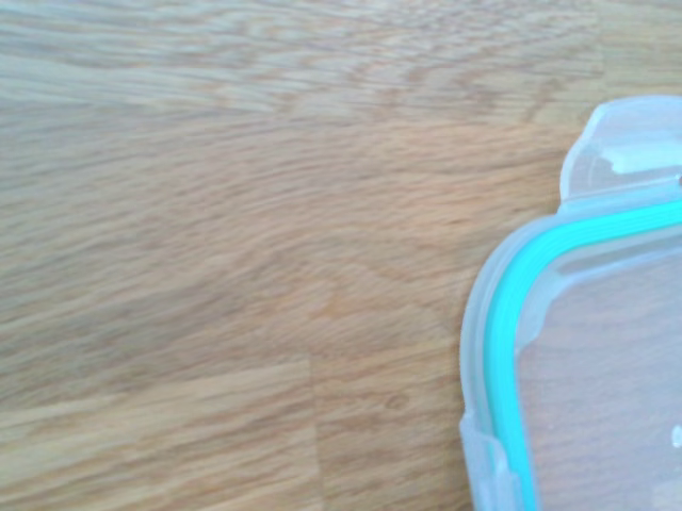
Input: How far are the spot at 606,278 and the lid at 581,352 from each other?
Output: 23 millimeters
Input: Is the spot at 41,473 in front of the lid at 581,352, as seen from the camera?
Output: yes
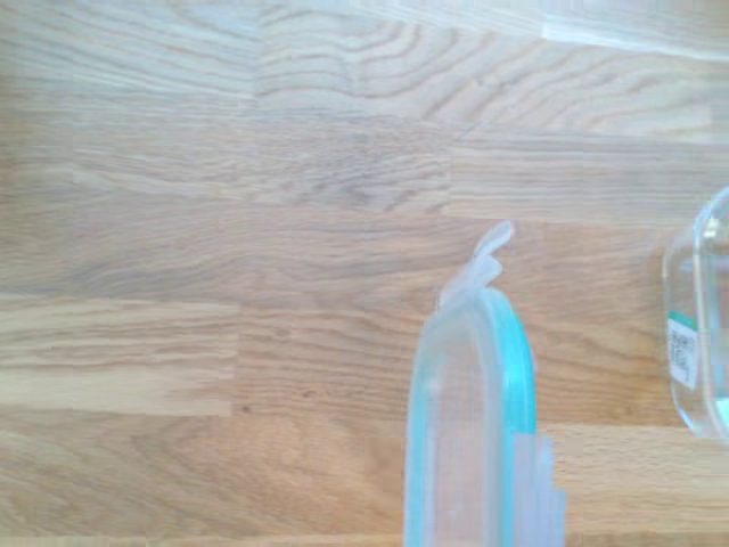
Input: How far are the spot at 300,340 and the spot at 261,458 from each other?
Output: 55 millimeters
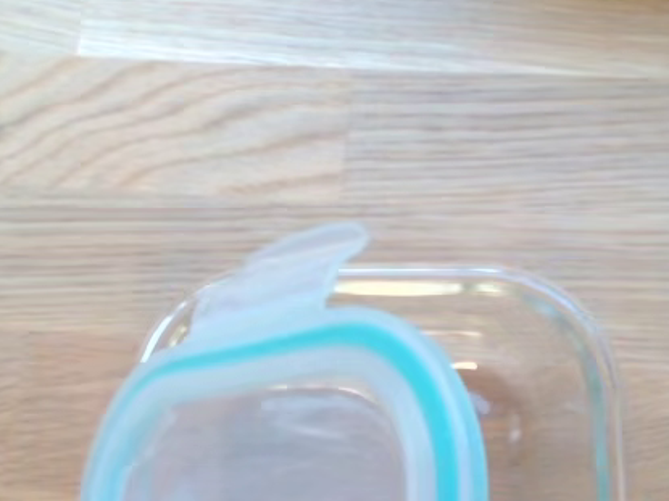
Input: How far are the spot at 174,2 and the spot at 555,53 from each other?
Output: 138 millimeters
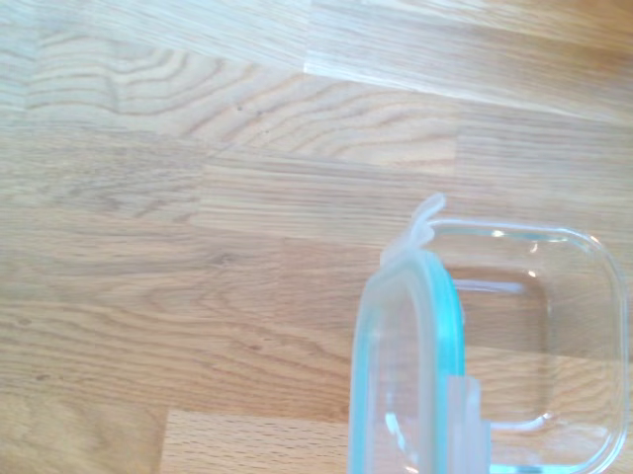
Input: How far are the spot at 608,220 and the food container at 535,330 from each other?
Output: 87 millimeters
